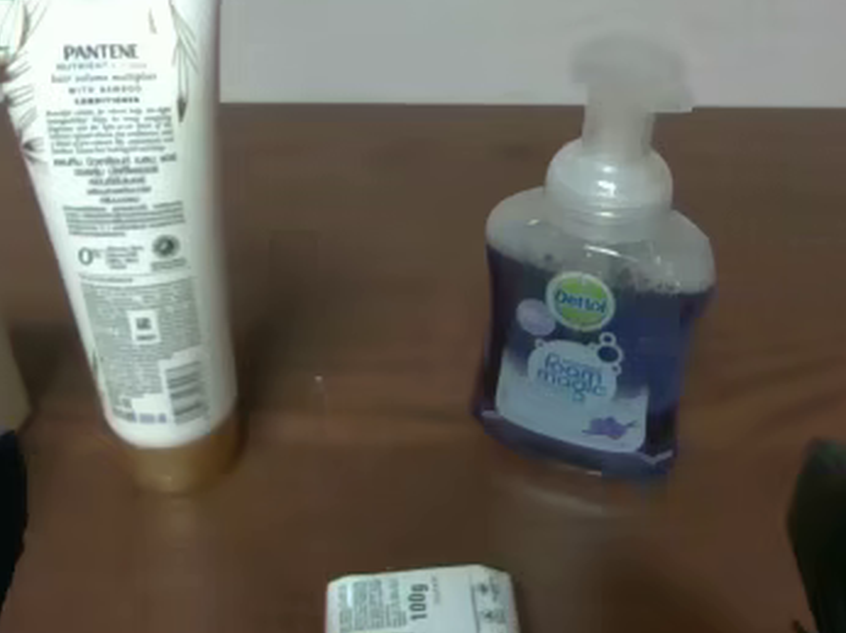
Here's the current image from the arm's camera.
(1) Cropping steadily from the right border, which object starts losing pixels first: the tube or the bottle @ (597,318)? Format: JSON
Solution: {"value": "the bottle"}
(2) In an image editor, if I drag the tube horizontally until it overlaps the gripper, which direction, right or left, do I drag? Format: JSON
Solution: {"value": "right"}
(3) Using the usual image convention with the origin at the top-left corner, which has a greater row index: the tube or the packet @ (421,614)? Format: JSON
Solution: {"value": "the packet"}
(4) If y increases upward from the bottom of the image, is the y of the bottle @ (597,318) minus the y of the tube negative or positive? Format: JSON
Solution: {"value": "negative"}
